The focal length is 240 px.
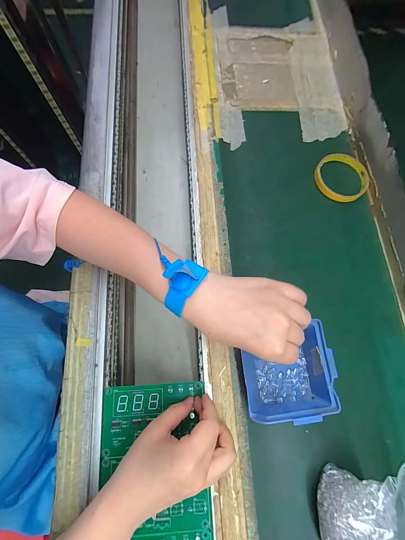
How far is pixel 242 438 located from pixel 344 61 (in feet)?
2.003

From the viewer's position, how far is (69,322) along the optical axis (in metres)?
0.299

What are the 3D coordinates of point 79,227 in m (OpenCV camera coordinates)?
(-0.126, -0.042, 0.244)

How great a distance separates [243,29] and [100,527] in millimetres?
759

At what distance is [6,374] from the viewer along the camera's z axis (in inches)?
8.82

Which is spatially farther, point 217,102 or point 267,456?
point 217,102

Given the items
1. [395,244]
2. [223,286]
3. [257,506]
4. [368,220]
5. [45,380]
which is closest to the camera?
[223,286]

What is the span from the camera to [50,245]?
26.6 centimetres

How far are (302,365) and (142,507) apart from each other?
0.224 metres

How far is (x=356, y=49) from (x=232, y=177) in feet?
0.926

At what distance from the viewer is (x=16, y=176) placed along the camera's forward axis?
23.5 centimetres

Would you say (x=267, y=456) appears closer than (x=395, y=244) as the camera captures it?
Yes

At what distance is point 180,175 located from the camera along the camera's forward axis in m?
0.517

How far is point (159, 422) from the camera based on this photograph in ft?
0.785

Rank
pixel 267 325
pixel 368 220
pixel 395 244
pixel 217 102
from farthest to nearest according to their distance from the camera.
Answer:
1. pixel 217 102
2. pixel 368 220
3. pixel 395 244
4. pixel 267 325

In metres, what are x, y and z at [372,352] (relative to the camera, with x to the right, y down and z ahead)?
(0.224, 0.110, 0.303)

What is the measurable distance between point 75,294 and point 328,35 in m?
0.637

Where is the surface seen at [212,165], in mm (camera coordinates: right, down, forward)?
(16, -162, 384)

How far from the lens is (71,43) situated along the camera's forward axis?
3.417 ft

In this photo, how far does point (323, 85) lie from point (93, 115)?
1.338ft

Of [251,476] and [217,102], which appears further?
[217,102]

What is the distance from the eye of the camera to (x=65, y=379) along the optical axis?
0.909ft

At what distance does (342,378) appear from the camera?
296mm
